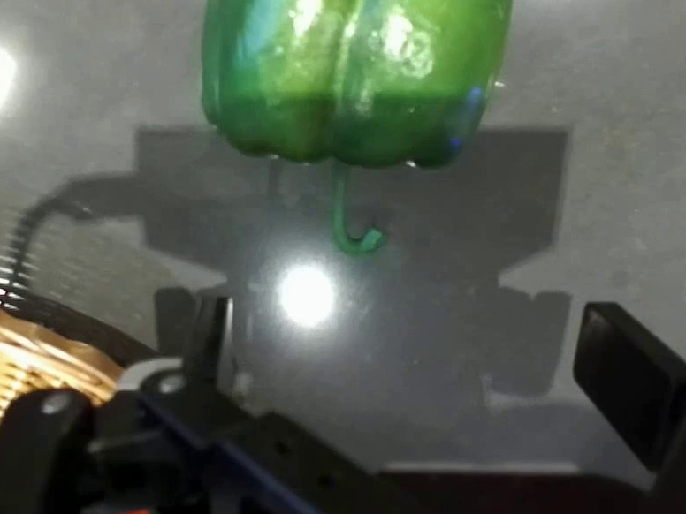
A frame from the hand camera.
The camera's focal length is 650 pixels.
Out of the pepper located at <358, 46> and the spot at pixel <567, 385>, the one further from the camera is the spot at pixel <567, 385>.
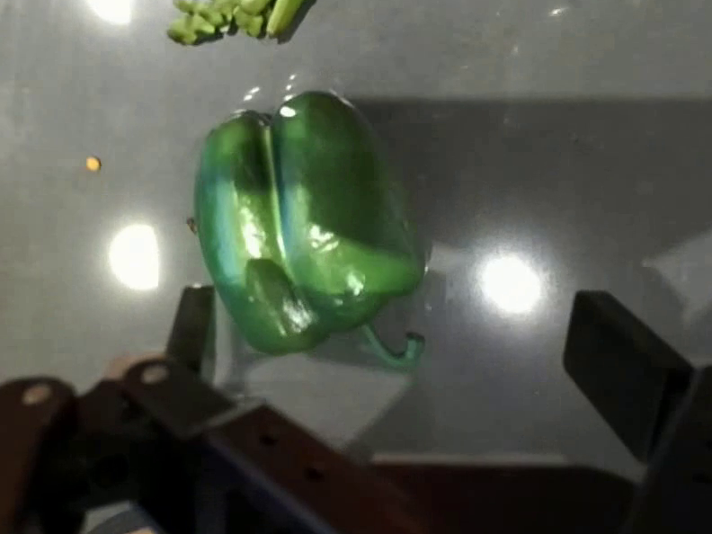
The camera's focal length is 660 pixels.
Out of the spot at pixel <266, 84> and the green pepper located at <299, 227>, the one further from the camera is the spot at pixel <266, 84>.
